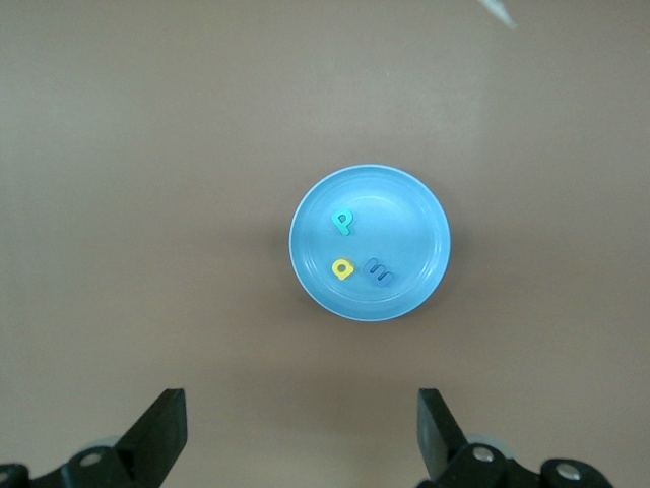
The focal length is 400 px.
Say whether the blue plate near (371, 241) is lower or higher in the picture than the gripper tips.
higher
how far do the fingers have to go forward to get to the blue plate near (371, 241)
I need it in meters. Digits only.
0.345
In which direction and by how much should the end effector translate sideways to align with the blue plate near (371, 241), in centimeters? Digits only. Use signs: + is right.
6.5
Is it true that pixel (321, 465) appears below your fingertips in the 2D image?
yes
